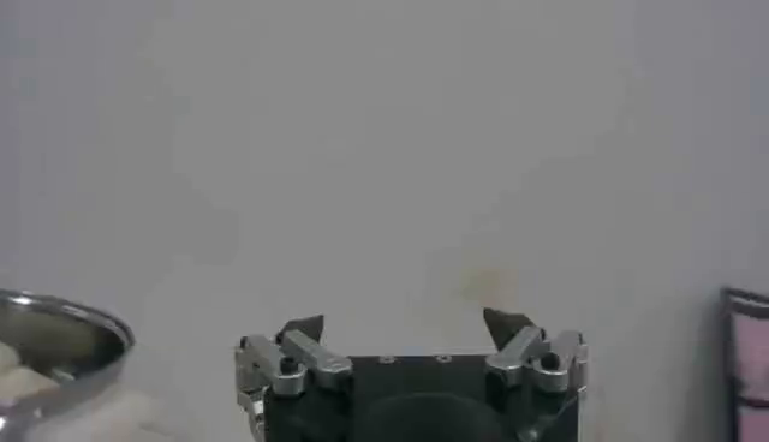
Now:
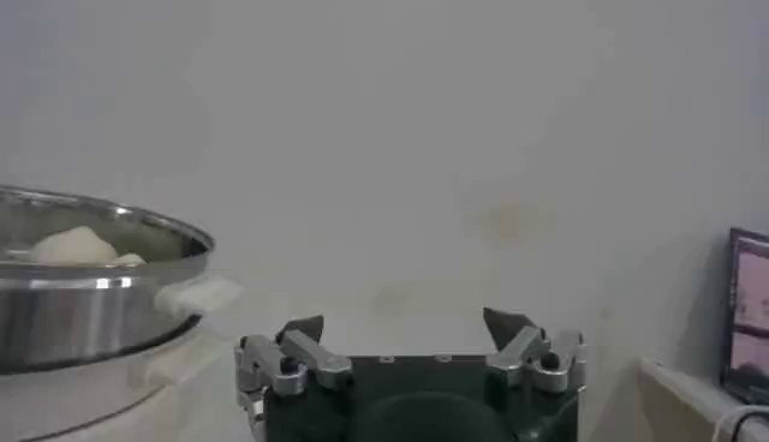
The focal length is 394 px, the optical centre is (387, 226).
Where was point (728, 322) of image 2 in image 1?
[731, 395]
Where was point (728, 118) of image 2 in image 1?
[704, 172]
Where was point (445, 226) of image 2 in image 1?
[415, 296]
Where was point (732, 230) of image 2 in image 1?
[723, 290]
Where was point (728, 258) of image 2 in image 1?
[723, 320]
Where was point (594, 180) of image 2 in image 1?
[572, 241]
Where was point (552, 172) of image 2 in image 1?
[527, 233]
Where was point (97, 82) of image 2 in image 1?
[33, 148]
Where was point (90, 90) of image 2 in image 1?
[24, 157]
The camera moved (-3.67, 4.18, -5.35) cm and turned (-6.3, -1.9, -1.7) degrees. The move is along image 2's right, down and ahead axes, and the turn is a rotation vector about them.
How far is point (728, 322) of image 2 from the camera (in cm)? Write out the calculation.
In image 1: (731, 395)
Lens distortion: small
With the camera's turn undone = (731, 395) rotated by (6.3, 1.9, 1.7) degrees = (735, 360)
Shift in y = 360 - 322 = 38 px
Pixels from centre = 360 - 226 = 134 px
Depth = (focal length * move down - pixels from centre * move ahead) / shift = (394 * 4.18 - 134 * (-5.35)) / 38 = (1646.92 - (-716.9)) / 38 = 2363.82 / 38 = 62.2 cm
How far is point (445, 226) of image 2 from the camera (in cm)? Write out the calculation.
In image 1: (415, 296)
Lens distortion: small
With the camera's turn undone = (415, 296) rotated by (6.3, 1.9, 1.7) degrees = (426, 253)
Shift in y = 253 - 226 = 27 px
Pixels from centre = 253 - 226 = 27 px
Depth = (focal length * move down - pixels from centre * move ahead) / shift = (394 * 4.18 - 27 * (-5.35)) / 27 = (1646.92 - (-144.45)) / 27 = 1791.37 / 27 = 66.3 cm
